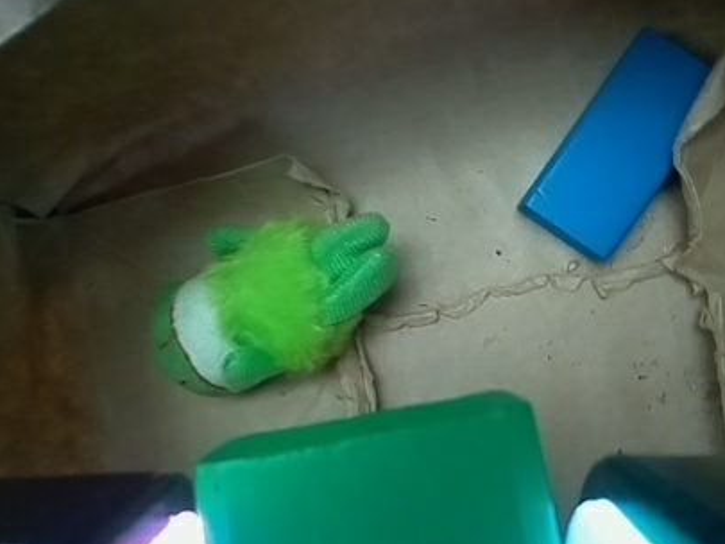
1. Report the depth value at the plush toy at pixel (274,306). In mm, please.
165 mm.
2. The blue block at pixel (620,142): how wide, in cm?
3.2 cm.
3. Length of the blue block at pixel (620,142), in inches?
2.8 in.
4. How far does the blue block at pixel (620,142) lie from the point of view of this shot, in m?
0.179 m.
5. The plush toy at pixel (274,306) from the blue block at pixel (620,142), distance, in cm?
11.6 cm.
